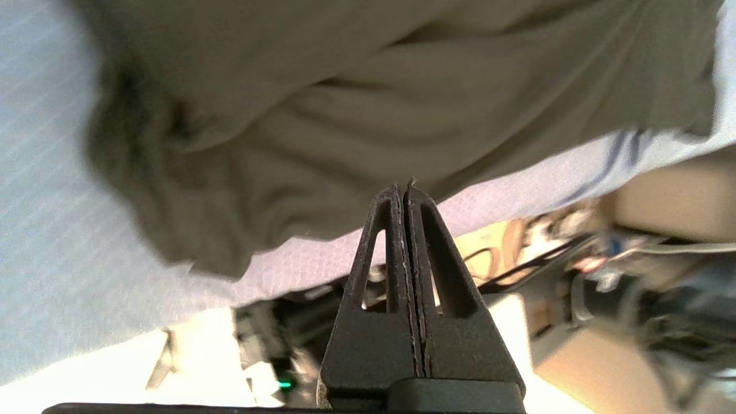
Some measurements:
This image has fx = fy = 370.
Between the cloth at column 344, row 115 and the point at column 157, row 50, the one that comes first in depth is the point at column 157, row 50.
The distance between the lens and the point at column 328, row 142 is 21.6cm.
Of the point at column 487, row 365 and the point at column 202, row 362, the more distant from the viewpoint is the point at column 202, row 362.
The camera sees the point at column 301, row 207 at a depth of 20.7cm.
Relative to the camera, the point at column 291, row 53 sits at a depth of 17.1cm.
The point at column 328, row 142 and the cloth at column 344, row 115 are 1.9cm apart.
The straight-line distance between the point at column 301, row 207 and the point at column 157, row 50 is 9.9cm.
